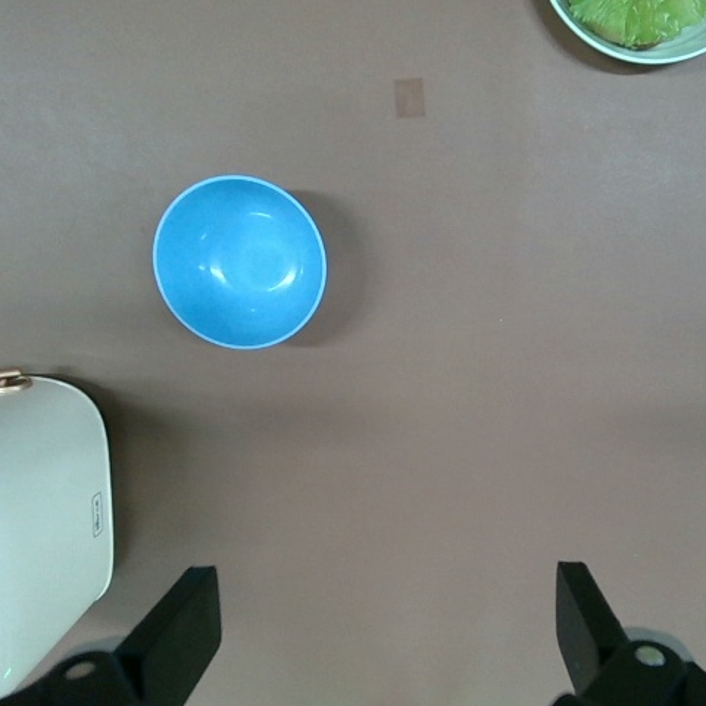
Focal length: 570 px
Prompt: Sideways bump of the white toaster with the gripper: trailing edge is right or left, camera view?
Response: right

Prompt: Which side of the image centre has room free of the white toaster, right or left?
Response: right

